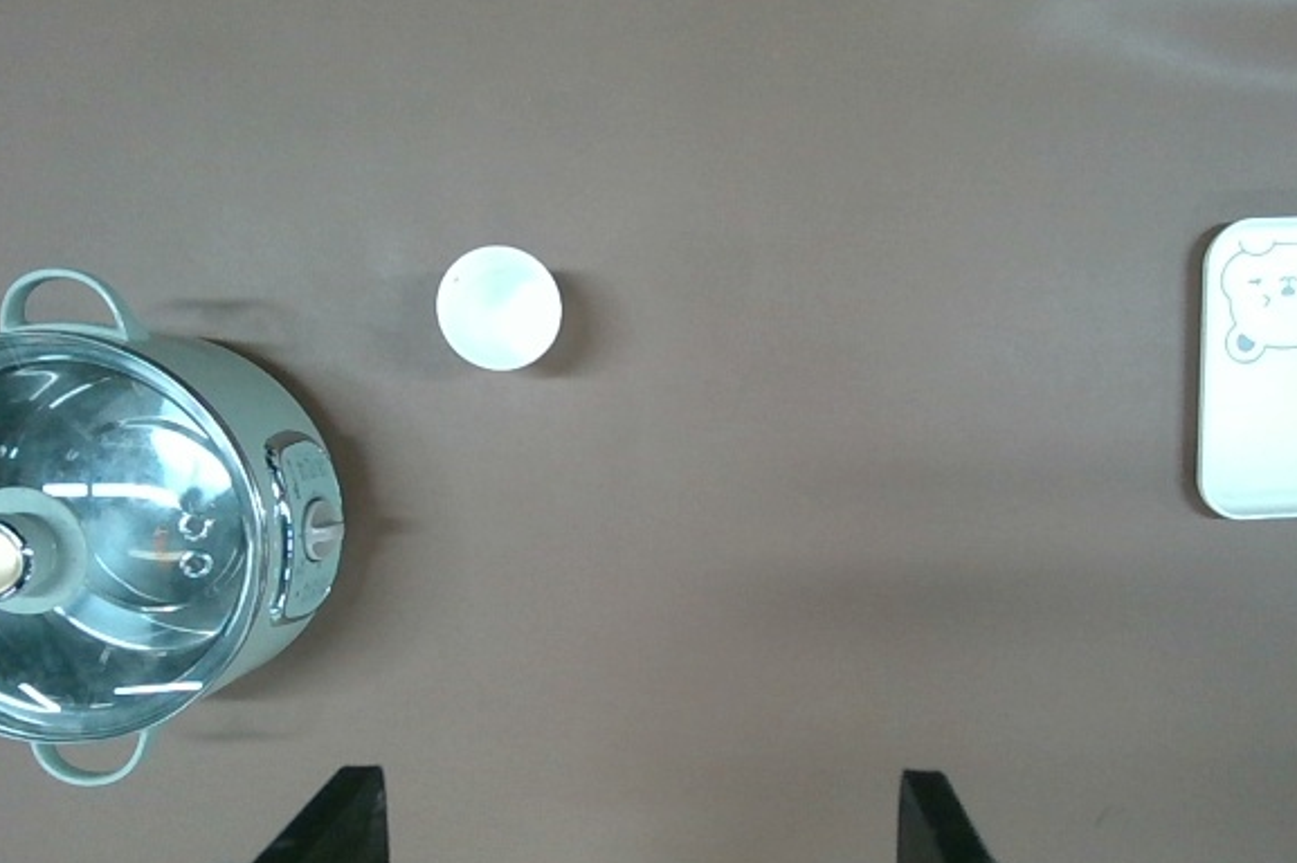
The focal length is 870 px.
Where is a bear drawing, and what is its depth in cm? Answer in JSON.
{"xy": [1286, 288], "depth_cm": 64.0}
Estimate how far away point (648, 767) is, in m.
0.665
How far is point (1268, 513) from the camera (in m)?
0.655
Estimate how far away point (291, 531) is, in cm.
52.3
